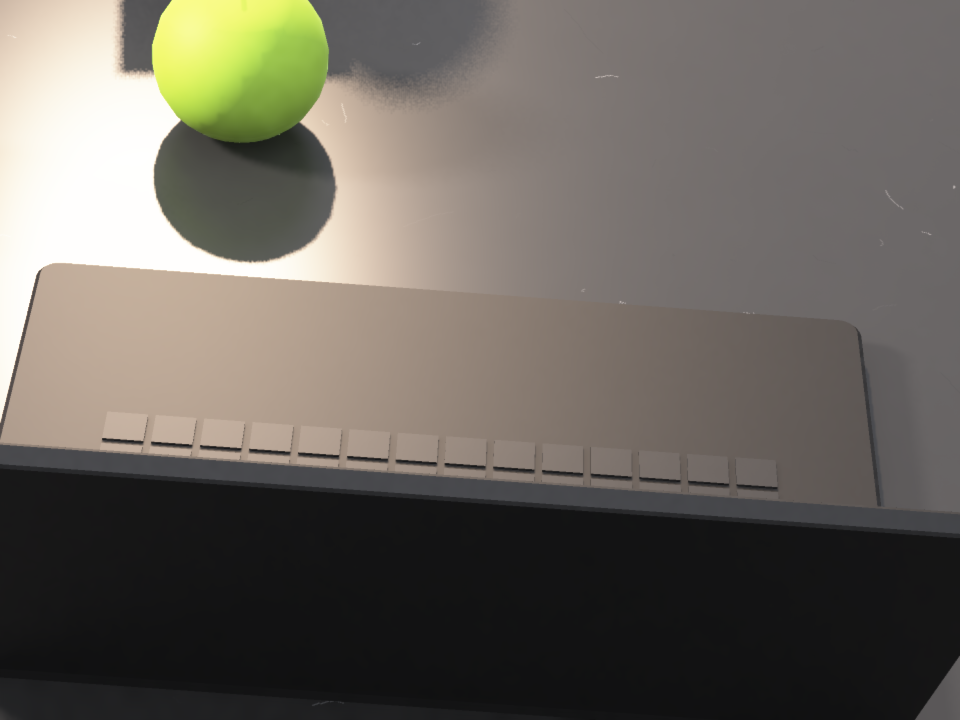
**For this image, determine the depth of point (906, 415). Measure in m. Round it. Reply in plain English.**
Point (906, 415) has a depth from the camera of 1.2 m.

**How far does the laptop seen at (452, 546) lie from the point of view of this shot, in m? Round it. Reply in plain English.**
From where the picture was taken, the laptop seen at (452, 546) is about 0.9 m away.

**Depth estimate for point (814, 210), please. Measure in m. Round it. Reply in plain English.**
Relative to the camera, point (814, 210) sits at a depth of 1.3 m.

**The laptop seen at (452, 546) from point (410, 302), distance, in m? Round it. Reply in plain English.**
Between the laptop seen at (452, 546) and point (410, 302), the distance is 0.3 m.

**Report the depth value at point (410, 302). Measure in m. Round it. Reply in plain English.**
The camera sees point (410, 302) at a depth of 1.2 m.

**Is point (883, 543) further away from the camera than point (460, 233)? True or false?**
false

